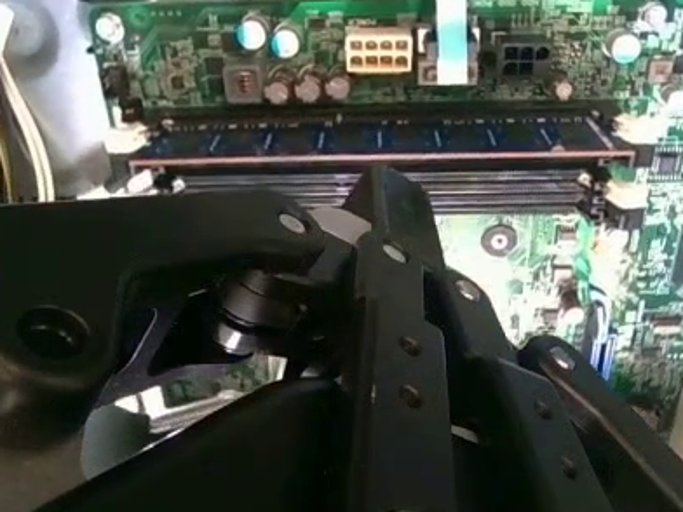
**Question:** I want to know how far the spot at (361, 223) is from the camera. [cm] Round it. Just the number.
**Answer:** 13

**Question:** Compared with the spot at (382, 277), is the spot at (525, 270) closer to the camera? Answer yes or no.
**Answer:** No

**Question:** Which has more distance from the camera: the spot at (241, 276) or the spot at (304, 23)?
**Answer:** spot at (304, 23)

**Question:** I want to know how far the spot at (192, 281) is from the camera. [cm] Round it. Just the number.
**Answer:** 10

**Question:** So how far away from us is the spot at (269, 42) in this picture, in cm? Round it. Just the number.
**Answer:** 20

